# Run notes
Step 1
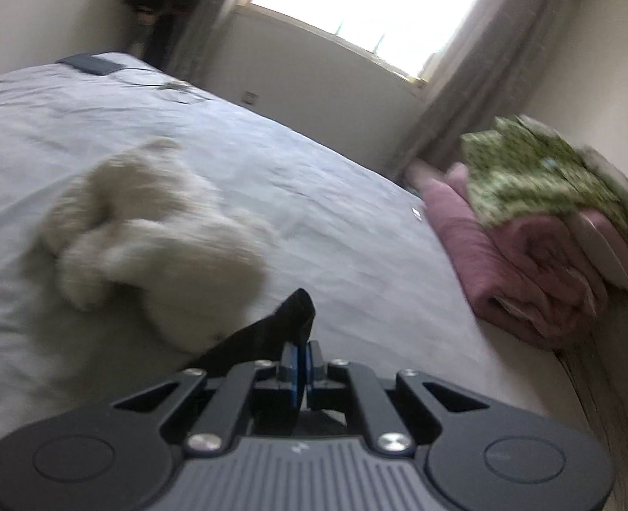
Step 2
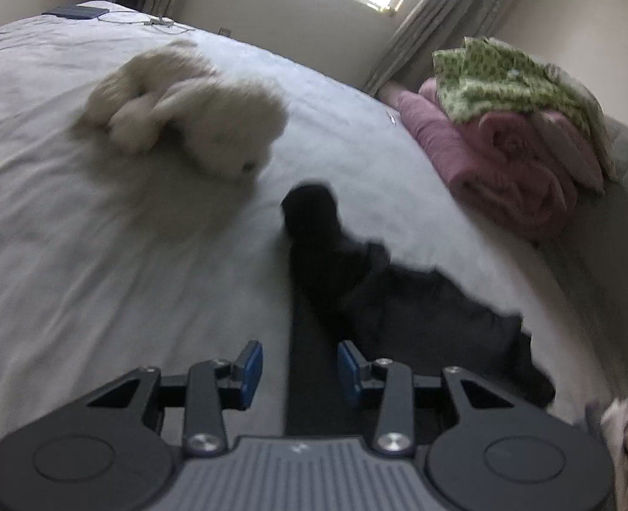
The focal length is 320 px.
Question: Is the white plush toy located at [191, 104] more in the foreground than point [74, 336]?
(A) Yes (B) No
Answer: (B) No

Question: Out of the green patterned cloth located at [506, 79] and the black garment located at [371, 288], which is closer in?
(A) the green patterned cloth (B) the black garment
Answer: (B) the black garment

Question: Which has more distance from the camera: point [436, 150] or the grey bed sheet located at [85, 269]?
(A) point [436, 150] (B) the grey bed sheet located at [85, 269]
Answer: (A) point [436, 150]

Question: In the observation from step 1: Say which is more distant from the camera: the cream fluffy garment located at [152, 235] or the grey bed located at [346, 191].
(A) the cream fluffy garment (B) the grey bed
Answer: (B) the grey bed

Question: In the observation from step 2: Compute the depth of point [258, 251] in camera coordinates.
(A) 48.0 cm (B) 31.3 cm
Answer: (B) 31.3 cm

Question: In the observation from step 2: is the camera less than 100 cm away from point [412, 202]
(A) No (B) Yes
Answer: (B) Yes

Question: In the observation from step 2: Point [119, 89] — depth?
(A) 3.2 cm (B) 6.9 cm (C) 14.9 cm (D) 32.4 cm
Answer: (D) 32.4 cm

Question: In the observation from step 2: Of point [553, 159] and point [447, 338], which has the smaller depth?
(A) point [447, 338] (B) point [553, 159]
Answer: (A) point [447, 338]

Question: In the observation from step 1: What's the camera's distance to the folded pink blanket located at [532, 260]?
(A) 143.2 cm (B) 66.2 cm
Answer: (B) 66.2 cm

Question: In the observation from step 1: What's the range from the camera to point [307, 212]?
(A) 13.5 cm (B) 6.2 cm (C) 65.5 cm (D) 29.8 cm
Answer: (C) 65.5 cm

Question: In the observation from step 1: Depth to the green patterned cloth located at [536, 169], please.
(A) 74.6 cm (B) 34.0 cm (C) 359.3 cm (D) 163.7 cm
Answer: (A) 74.6 cm

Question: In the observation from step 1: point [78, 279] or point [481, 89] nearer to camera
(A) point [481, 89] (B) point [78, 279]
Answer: (B) point [78, 279]

